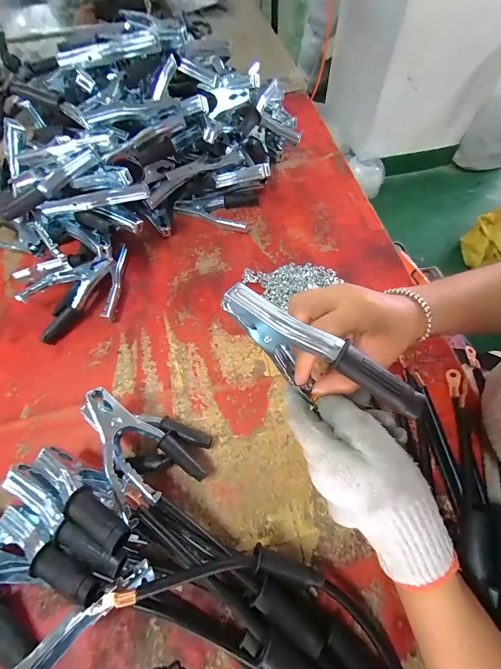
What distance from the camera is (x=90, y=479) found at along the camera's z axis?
272 mm

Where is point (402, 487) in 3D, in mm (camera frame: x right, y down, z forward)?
(99, 99, 177)

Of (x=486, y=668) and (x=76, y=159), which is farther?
(x=76, y=159)

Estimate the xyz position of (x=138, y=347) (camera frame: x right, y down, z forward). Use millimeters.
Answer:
(-155, 18, 378)

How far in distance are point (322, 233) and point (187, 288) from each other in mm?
243

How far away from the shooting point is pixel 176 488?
29.8 centimetres

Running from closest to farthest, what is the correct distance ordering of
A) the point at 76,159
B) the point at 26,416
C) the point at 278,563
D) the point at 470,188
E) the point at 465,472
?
1. the point at 278,563
2. the point at 465,472
3. the point at 26,416
4. the point at 76,159
5. the point at 470,188

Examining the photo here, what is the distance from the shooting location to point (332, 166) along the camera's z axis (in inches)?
21.25

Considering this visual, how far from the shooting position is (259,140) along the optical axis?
0.534 meters

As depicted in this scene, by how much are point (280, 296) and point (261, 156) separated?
33.4cm

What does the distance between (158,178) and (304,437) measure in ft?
1.580

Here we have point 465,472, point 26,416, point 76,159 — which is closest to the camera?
point 465,472

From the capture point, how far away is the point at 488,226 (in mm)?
1395

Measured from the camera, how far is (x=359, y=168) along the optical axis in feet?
5.211

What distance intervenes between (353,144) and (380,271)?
189.5 centimetres

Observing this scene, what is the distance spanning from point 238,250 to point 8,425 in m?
0.393

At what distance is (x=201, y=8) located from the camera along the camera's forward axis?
101.1 centimetres

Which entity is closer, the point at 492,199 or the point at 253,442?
the point at 253,442

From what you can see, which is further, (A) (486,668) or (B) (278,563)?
(B) (278,563)

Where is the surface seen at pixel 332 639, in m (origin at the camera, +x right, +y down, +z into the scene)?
(0.068, 0.255, 0.228)

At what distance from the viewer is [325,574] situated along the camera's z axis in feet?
0.851

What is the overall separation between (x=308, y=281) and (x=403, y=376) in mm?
177

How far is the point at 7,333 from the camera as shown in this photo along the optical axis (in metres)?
0.396
